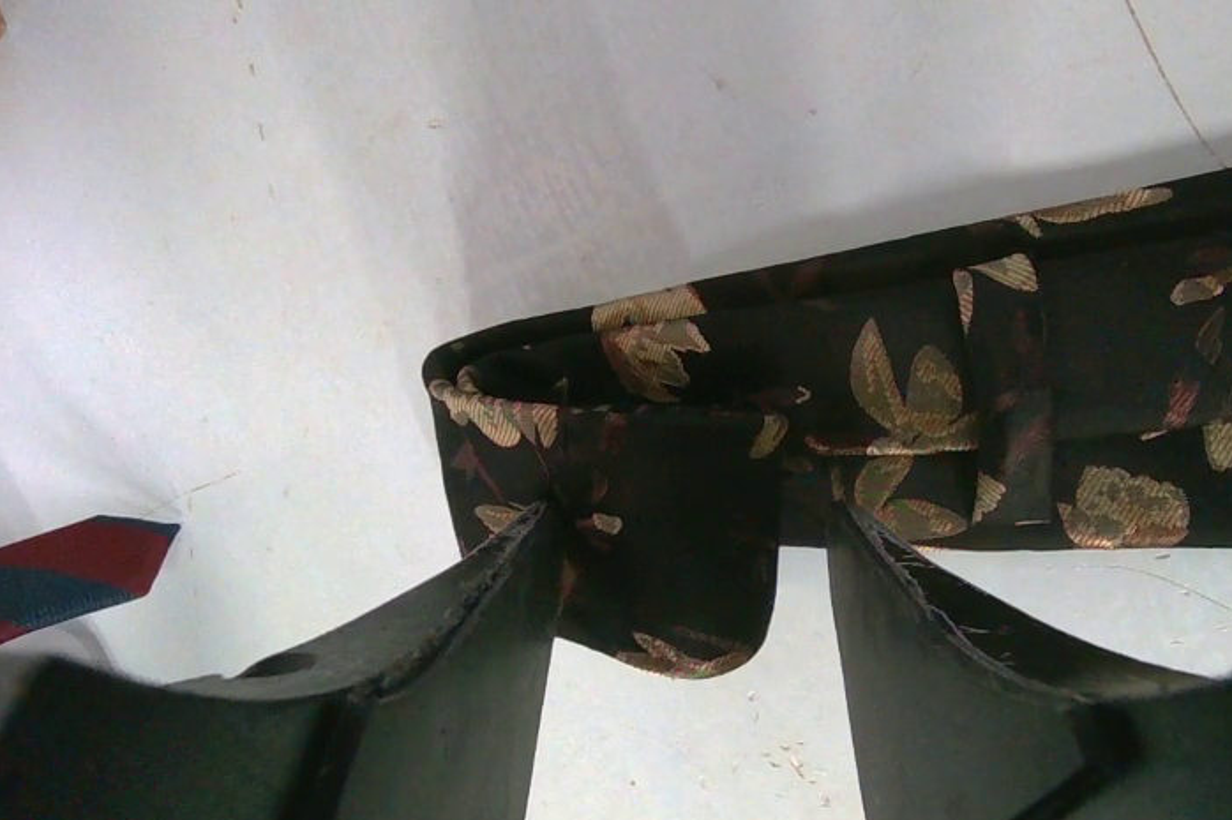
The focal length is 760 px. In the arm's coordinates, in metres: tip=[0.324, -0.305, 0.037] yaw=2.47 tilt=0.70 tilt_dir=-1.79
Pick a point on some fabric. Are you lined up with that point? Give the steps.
Fabric: pixel (83, 568)
Where the gripper would land, going straight down: (696, 515)
Offset right in the image ~ -0.199 m
Offset up in the image ~ -0.046 m
Image right, in the arm's axes = (cos(yaw), sin(yaw)) = (cos(2.47), sin(2.47)) = (-0.783, 0.622)
Image up, in the arm's axes = (-sin(yaw), cos(yaw)) = (-0.622, -0.783)
Move = offset right * image right + offset up * image up = -0.199 * (-0.783, 0.622) + (-0.046) * (-0.622, -0.783) = (0.184, -0.088) m
Goal = tip + move = (0.324, -0.305) + (0.184, -0.088) = (0.508, -0.393) m
Distance to move = sqrt(0.184**2 + (-0.088)**2) = 0.204 m
Lined up (within 0.02 m)? 0.204 >= 0.02, so no
